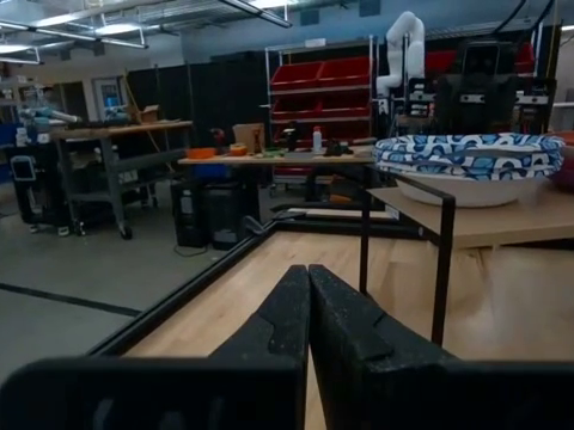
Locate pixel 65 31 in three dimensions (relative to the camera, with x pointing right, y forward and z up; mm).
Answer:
(-2795, 4781, 2312)

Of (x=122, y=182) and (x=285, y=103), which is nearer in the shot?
(x=122, y=182)

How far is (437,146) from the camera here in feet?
1.202

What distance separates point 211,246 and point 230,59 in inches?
93.79

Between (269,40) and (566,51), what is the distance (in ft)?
10.748

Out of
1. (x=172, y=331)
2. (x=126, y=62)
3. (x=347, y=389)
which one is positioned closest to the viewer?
(x=347, y=389)

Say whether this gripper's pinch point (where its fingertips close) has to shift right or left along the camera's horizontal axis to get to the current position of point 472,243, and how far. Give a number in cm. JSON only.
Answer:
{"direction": "right", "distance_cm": 15.0}

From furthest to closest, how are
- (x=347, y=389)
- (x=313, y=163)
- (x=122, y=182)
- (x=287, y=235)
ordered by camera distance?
1. (x=122, y=182)
2. (x=313, y=163)
3. (x=287, y=235)
4. (x=347, y=389)

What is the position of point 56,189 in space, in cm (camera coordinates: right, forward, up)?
(-222.6, 366.5, 24.8)

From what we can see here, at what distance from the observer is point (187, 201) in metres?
3.189

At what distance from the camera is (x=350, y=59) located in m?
3.976

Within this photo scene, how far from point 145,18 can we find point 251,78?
1.738 m

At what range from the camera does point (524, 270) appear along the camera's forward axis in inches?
23.05

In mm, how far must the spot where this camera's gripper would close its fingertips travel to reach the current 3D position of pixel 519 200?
391

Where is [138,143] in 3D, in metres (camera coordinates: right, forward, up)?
(-1.487, 3.823, 0.709)

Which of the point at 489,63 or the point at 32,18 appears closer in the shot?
the point at 489,63

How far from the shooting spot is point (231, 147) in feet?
11.016

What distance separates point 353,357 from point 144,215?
454.2 cm

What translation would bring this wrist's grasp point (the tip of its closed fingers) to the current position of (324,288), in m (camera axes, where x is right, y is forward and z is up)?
(0.001, -0.021, 0.003)

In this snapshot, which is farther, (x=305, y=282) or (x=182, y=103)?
(x=182, y=103)

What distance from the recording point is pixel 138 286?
8.429 feet

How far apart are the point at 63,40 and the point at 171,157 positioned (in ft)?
8.749

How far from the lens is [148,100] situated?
482.1 centimetres

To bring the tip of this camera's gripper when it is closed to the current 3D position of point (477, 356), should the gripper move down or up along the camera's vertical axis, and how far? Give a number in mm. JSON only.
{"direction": "down", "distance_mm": 126}

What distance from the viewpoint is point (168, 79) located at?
4.666 meters

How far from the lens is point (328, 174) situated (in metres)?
2.752

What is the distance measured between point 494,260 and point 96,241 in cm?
357.1
